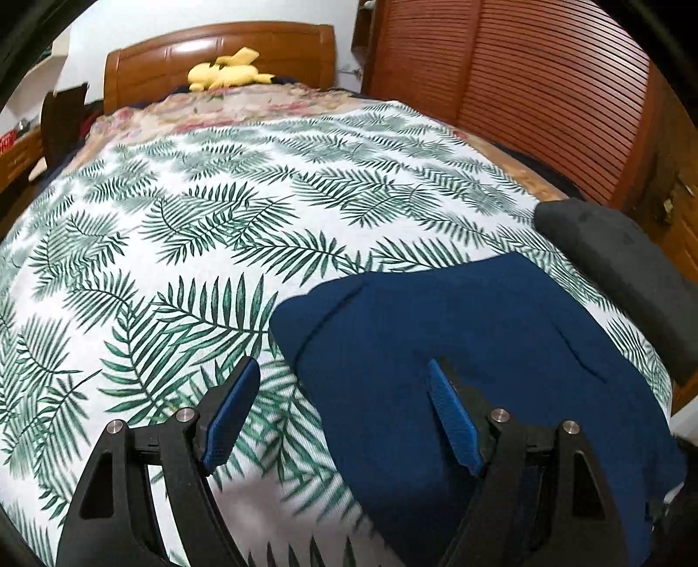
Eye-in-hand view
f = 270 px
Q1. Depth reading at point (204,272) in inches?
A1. 8.2 inches, roughly.

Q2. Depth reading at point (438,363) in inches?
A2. 4.3 inches, roughly.

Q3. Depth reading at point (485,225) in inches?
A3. 12.6 inches, roughly.

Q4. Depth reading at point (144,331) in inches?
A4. 6.3 inches, roughly.

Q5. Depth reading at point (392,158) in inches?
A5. 17.5 inches, roughly.

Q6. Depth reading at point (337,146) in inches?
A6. 18.4 inches, roughly.

